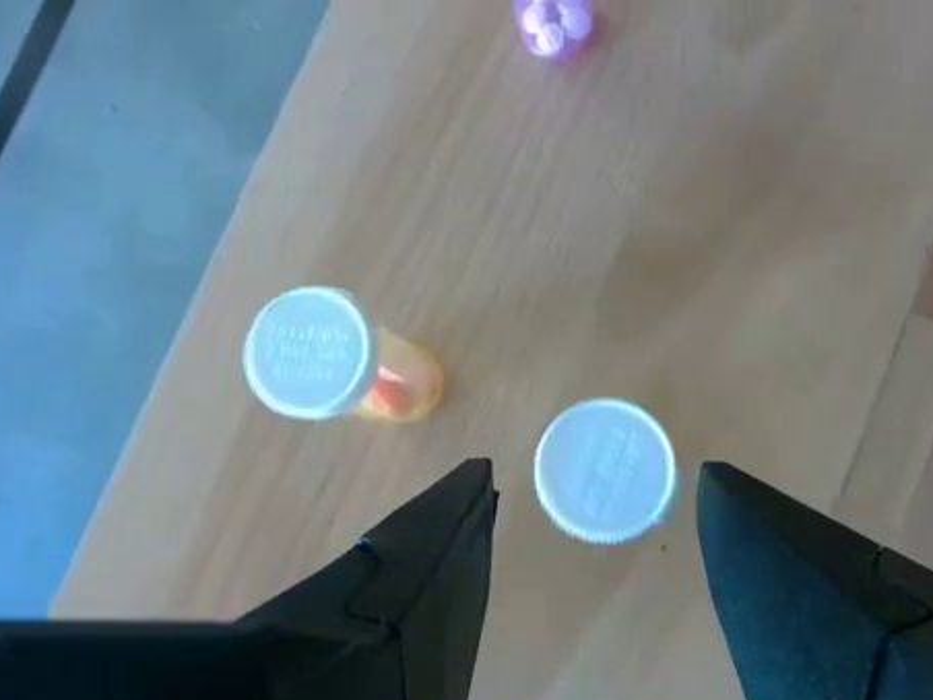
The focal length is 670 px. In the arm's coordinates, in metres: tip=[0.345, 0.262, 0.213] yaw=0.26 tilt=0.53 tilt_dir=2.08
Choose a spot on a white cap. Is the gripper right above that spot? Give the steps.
White cap: pixel (605, 457)
Spot straight below the gripper: (613, 493)
Offset right in the image ≈ -0.001 m
Offset up in the image ≈ 0.007 m
Image right, in the arm's axes = (cos(yaw), sin(yaw)) = (cos(0.26), sin(0.26)) = (0.966, 0.257)
Image up, in the arm's axes = (-sin(yaw), cos(yaw)) = (-0.257, 0.966)
Move = offset right × image right + offset up × image up = -0.001 × (0.966, 0.257) + 0.007 × (-0.257, 0.966) = (-0.003, 0.007) m
New position = tip + move = (0.345, 0.262) + (-0.003, 0.007) = (0.342, 0.269) m
Distance to move = √((-0.003)² + 0.007²) = 0.008 m
Lined up (within 0.02 m)? 0.008 < 0.02, so yes
